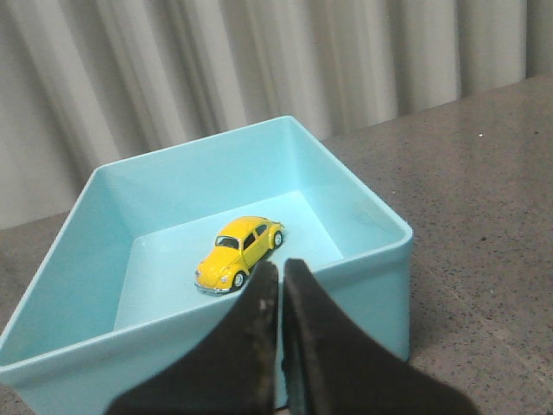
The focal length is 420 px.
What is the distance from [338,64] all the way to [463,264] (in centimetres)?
46.6

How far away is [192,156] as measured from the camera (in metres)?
0.513

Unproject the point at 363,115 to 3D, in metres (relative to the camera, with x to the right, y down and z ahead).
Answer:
(0.154, -0.134, 0.764)

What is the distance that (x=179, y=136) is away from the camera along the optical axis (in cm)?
69.7

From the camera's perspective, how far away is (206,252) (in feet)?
1.534

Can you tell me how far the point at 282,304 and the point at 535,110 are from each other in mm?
683

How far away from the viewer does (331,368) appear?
62 millimetres

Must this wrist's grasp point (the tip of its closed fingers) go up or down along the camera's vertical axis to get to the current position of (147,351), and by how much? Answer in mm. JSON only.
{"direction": "down", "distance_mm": 55}

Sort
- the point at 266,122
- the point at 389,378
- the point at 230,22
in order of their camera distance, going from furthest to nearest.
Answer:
the point at 230,22 → the point at 266,122 → the point at 389,378

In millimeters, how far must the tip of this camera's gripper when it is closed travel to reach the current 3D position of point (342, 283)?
130

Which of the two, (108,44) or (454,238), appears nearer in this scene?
(454,238)

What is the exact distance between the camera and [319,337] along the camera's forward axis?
0.073 meters

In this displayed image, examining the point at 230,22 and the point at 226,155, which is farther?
the point at 230,22

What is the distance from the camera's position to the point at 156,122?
0.710 meters

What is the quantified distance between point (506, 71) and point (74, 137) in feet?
2.450

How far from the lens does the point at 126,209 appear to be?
520 millimetres

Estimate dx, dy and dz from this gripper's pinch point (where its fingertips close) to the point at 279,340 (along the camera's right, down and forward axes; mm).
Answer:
(1, 18, 30)

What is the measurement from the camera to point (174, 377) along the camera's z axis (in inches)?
2.34

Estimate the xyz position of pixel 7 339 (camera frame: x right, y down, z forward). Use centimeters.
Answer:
(-15.2, 8.4, 24.3)

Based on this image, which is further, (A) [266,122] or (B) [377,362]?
(A) [266,122]

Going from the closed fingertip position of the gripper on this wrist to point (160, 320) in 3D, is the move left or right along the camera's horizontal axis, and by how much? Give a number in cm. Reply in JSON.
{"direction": "left", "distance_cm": 6.2}

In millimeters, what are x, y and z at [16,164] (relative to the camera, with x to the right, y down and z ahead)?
(-397, -39, 656)

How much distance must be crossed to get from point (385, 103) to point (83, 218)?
529 millimetres

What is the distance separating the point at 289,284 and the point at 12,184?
0.705 m

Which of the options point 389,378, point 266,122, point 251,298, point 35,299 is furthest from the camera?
point 266,122

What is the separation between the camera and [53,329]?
0.954 feet

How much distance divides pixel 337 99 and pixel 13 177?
1.759ft
